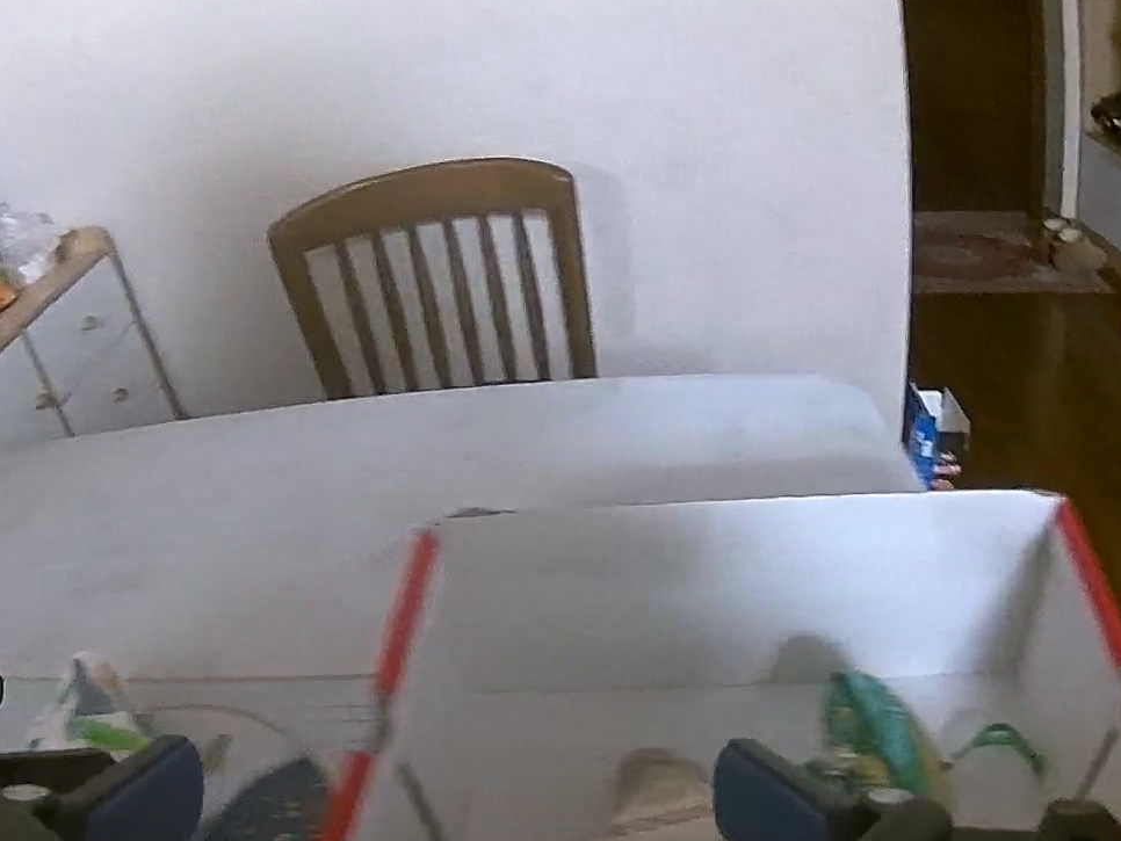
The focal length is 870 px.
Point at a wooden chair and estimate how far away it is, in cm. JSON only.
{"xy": [436, 278], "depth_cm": 129.7}
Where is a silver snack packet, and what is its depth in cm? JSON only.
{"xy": [657, 800], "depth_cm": 31.9}
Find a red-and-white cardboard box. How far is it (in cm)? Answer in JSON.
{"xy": [715, 592], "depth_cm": 36.8}
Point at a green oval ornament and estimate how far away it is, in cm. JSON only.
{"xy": [877, 731], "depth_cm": 29.2}
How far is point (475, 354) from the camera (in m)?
1.33
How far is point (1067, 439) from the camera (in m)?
1.61
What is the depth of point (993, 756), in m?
0.33
